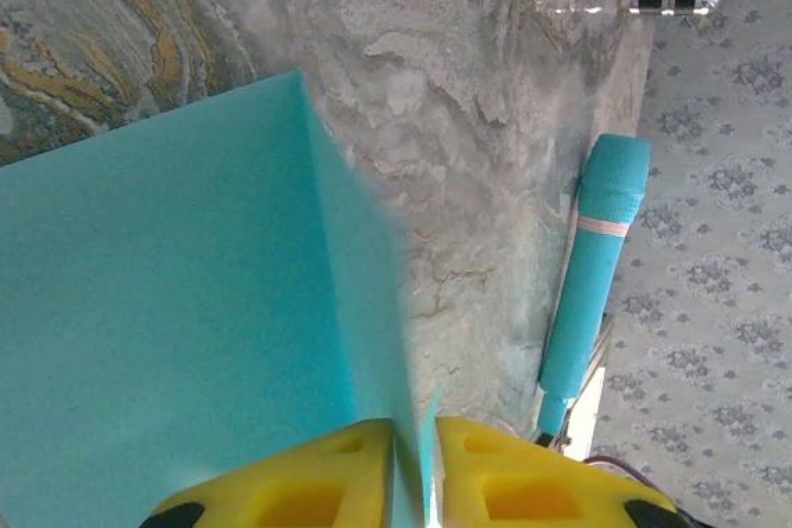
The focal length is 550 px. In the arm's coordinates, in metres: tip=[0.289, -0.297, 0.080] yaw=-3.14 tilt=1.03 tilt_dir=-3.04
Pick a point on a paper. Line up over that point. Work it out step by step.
Paper: pixel (162, 311)
Where the gripper would land: (181, 348)
Offset right in the image ≈ -0.003 m
Offset up in the image ≈ 0.011 m
Image right, in the arm's axes = (cos(yaw), sin(yaw)) = (cos(-3.14), sin(-3.14)) = (-1.000, -0.002)
Image up, in the arm's axes = (-sin(yaw), cos(yaw)) = (0.002, -1.000)
Move = offset right * image right + offset up * image up = -0.003 * (-1.000, -0.002) + 0.011 * (0.002, -1.000) = (0.003, -0.011) m
Target = tip + move = (0.289, -0.297) + (0.003, -0.011) = (0.292, -0.308) m
Distance to move = sqrt(0.003^2 + (-0.011)^2) = 0.011 m
Lined up already (within 0.02 m)? 0.011 < 0.02, so yes
